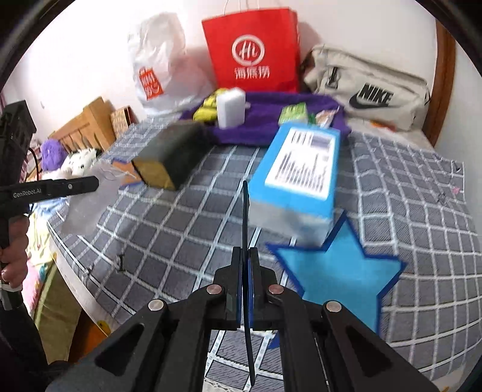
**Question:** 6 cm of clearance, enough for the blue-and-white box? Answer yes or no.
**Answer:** No.

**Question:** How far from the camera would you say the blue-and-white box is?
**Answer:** 17.8 cm.

